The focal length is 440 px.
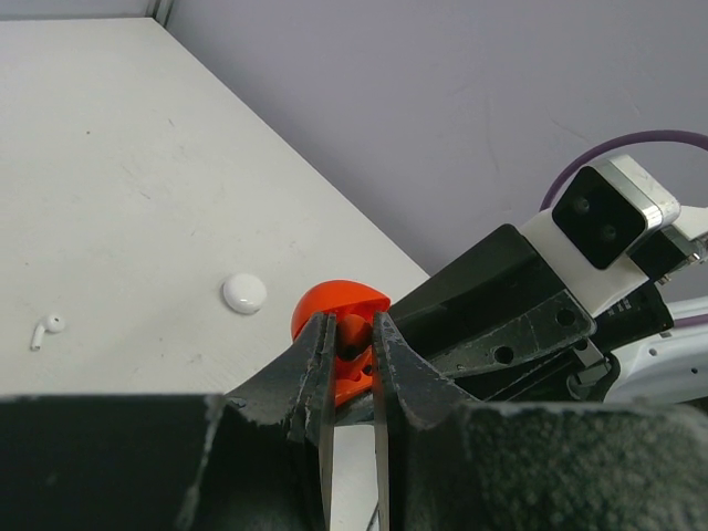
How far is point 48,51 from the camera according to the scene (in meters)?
0.538

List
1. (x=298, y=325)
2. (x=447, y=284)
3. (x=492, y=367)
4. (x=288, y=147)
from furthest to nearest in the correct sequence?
(x=288, y=147), (x=447, y=284), (x=492, y=367), (x=298, y=325)

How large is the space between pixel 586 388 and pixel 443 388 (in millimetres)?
275

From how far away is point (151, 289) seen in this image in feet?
1.433

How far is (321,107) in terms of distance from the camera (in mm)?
716

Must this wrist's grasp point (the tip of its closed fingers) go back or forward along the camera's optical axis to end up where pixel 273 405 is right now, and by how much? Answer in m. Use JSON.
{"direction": "back", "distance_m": 0.078}

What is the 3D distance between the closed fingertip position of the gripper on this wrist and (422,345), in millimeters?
69

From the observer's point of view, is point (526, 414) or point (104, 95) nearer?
point (526, 414)

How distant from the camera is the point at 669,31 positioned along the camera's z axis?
1.663ft

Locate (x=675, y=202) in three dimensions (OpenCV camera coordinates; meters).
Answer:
(0.142, -0.030, 0.190)

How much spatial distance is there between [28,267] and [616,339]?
466 mm

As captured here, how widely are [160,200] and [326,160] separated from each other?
1.058 ft

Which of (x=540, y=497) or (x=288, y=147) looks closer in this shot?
(x=540, y=497)

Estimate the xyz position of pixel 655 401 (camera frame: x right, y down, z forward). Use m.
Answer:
(0.288, 0.126, 0.410)

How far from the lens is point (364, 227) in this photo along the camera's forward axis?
713mm

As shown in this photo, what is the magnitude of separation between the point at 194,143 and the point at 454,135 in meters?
0.379

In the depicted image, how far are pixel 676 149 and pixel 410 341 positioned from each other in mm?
562

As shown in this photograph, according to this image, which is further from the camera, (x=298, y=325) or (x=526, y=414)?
(x=298, y=325)

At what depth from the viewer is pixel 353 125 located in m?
0.710

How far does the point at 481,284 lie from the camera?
0.209 m

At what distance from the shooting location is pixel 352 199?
2.498 ft

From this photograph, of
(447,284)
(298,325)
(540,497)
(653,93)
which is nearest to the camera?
(540,497)

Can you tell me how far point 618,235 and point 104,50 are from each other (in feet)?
2.247

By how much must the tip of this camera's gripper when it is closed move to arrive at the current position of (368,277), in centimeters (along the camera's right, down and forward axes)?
(2.1, -0.7, 49.8)

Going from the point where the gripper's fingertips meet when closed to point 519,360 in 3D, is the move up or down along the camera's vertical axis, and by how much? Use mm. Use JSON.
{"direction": "down", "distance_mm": 21}

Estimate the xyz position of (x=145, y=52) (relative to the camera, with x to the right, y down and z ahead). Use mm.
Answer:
(-315, -328, 648)

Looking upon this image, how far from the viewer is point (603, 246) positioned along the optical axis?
0.203 m
